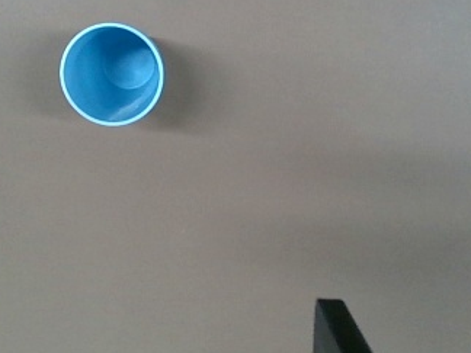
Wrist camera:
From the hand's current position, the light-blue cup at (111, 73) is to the left.
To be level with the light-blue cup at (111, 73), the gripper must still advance 37.0 cm.
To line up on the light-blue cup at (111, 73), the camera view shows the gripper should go up.
